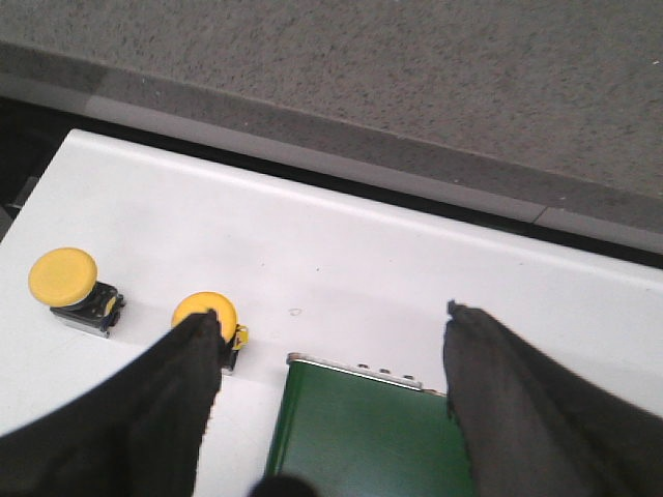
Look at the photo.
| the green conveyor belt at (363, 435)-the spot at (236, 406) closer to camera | the green conveyor belt at (363, 435) |
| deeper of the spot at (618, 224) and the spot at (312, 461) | the spot at (618, 224) |
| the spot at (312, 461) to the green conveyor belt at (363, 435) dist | 3.1 cm |
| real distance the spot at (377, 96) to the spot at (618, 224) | 21.7 cm |
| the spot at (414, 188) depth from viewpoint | 43.2 cm |
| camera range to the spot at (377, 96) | 38.0 cm |
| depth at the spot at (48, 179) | 42.3 cm |
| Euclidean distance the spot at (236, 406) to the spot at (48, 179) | 24.6 cm |
